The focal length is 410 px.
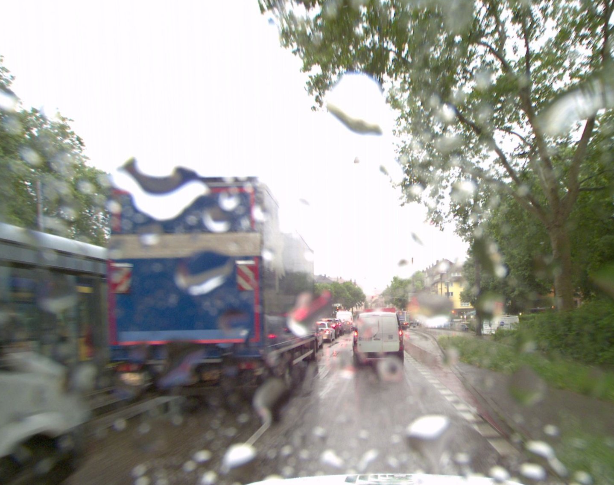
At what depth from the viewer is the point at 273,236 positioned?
709 centimetres

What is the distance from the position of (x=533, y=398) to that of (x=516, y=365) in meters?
3.65

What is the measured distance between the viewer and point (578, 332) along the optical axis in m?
11.9

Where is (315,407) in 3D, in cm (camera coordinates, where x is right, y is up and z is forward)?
(12, -262, 642)

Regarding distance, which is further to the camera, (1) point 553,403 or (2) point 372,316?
(2) point 372,316

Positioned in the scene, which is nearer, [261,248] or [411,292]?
[261,248]

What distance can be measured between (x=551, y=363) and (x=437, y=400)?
356cm

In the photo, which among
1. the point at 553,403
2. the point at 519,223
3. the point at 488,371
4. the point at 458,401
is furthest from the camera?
the point at 519,223

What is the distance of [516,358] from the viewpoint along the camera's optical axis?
32.7ft

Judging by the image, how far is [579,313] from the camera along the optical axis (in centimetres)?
1156

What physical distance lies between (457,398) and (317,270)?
357 cm

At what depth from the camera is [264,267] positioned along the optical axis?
23.0 ft

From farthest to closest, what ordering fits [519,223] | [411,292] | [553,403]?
[411,292]
[519,223]
[553,403]

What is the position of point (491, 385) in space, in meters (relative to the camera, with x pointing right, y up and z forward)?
(4.04, -3.04, 8.26)

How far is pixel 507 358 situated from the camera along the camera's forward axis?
1090cm

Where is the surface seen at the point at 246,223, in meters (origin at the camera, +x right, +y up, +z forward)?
(-0.95, 0.28, 7.16)

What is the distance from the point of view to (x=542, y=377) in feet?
26.3

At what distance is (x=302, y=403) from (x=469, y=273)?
150ft

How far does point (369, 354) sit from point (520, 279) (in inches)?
1127

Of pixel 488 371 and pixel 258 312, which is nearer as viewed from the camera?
pixel 258 312

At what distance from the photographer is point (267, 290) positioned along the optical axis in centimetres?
700

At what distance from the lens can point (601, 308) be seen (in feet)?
35.3

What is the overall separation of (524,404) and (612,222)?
27.9 metres
